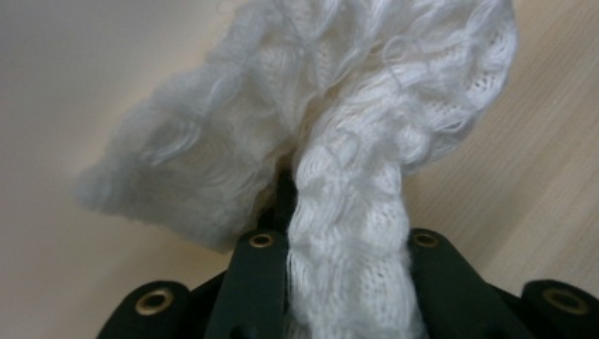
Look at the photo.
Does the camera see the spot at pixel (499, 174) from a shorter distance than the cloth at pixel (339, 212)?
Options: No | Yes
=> No
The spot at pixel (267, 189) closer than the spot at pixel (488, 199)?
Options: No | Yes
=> Yes
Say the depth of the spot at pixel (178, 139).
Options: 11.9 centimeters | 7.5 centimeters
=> 7.5 centimeters
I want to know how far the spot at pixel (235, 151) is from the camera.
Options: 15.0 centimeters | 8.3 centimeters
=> 8.3 centimeters
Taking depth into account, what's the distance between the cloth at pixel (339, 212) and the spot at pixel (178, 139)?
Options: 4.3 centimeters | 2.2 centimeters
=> 4.3 centimeters
